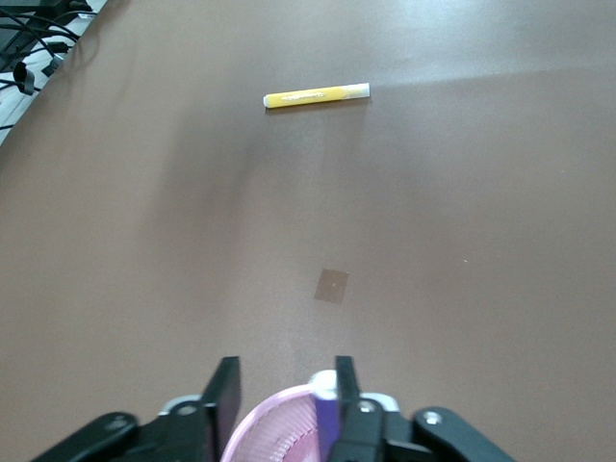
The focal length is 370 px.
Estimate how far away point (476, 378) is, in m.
0.26
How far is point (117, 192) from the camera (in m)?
0.43
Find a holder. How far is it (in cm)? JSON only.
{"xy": [279, 433], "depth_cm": 19.4}
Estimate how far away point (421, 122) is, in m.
0.42
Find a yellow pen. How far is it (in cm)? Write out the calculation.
Location: (317, 95)
Endpoints: (263, 102), (369, 89)
Span in pixels = √((369 − 263)² + (102 − 89)²) = 107 px
Real span ≈ 13.4 cm
Distance = focal length × real span ÷ span in pixels = 370 × 13.4 ÷ 107 = 46.3 cm
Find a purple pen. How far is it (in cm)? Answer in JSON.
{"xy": [326, 424], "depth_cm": 17.0}
